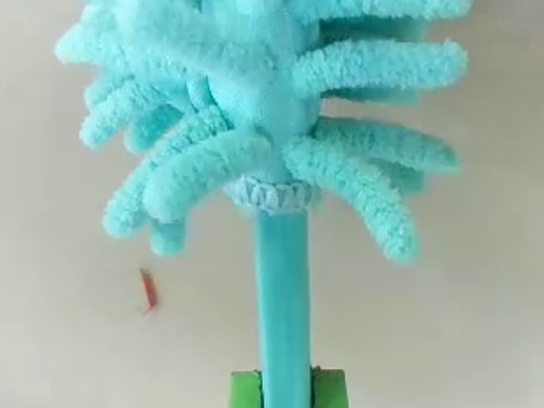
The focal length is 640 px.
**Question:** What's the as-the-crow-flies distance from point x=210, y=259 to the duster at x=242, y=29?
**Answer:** 0.178 m.

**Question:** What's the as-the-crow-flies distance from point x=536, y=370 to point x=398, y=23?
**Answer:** 0.173 m.

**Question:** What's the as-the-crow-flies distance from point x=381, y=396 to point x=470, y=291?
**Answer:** 0.064 m.

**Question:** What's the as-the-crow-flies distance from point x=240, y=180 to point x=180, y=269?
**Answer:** 0.171 m.

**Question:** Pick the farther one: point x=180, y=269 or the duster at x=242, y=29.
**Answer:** Point x=180, y=269.

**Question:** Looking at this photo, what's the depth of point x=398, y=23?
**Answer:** 0.103 m.

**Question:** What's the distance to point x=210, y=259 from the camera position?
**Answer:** 0.265 m.

